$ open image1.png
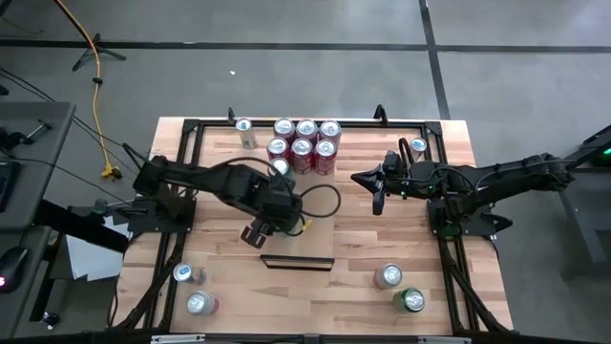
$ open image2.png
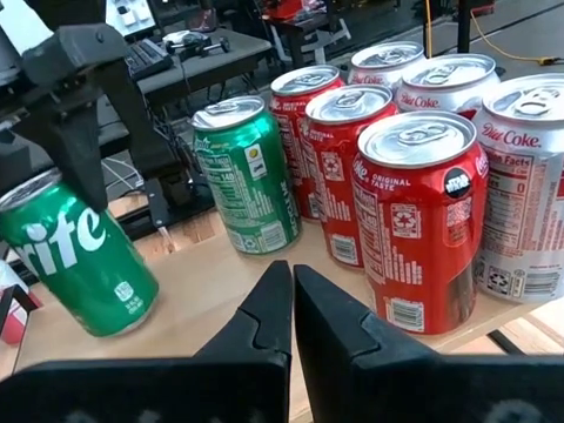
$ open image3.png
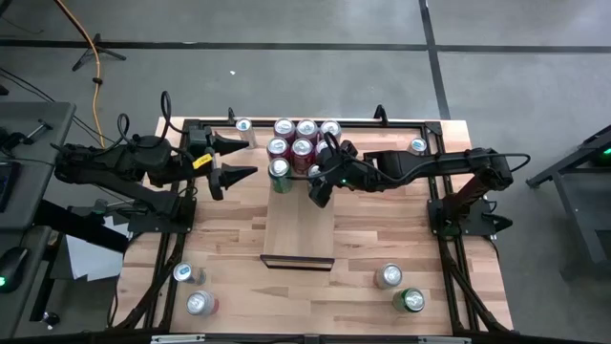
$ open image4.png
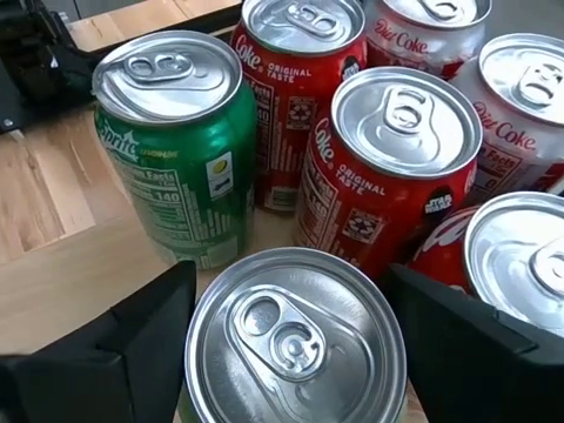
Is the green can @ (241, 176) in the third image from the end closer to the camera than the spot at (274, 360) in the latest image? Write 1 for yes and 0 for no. 0
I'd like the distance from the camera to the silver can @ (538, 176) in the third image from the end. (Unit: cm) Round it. 18
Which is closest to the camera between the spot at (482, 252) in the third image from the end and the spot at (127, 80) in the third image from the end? spot at (482, 252) in the third image from the end
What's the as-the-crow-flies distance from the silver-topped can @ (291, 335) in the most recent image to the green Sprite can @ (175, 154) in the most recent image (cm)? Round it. 8
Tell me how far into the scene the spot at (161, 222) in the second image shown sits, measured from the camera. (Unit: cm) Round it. 65
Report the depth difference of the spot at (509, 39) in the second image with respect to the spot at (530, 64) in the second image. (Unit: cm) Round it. 46
